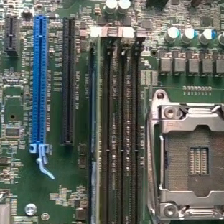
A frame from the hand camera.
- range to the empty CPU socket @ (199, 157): 212 millimetres
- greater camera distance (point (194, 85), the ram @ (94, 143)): point (194, 85)
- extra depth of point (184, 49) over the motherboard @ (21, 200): 33 millimetres
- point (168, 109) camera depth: 210 millimetres
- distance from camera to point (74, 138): 204 millimetres
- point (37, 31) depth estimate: 201 millimetres
